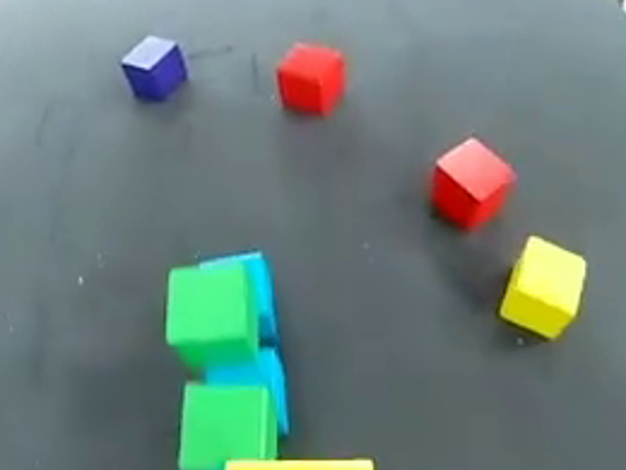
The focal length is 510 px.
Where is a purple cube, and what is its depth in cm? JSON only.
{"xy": [155, 68], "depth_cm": 29.9}
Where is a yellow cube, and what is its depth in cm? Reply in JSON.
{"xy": [545, 288], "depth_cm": 20.6}
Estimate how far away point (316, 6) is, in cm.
35.6
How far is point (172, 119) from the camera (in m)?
0.31
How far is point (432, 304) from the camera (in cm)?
24.1
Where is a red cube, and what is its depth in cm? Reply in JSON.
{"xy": [475, 179], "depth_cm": 23.4}
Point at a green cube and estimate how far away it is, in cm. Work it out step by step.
Position in the image: (229, 420)
Edge pixels: (181, 431), (275, 431)
Span in the image = 275 - 181 = 94 px
Real span ~ 3.2 cm
Depth = focal length * real span / span in the image = 510 * 3.2 / 94 = 17.4 cm
